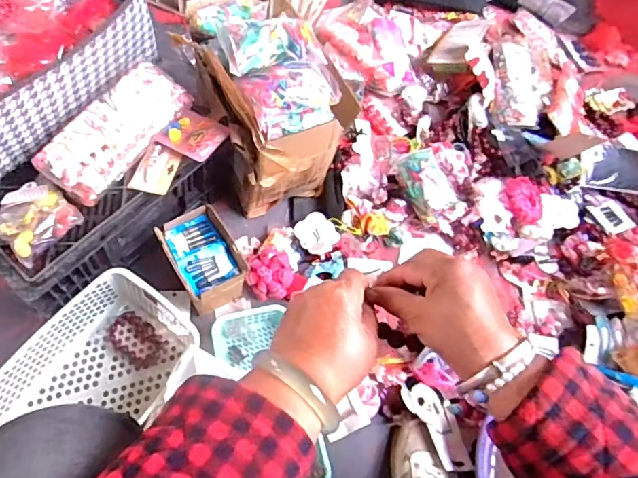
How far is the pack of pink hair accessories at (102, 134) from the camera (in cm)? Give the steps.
Opposite edges: (169, 77), (58, 188)
True span ~ 23.2 cm
Apparent span = sqrt((169 - 58)**2 + (188 - 77)**2) = 157 px
Focal length ~ 490 px
Distance from the camera = focal length * true span / apparent span = 490 * 23.2 / 157 = 72.4 cm
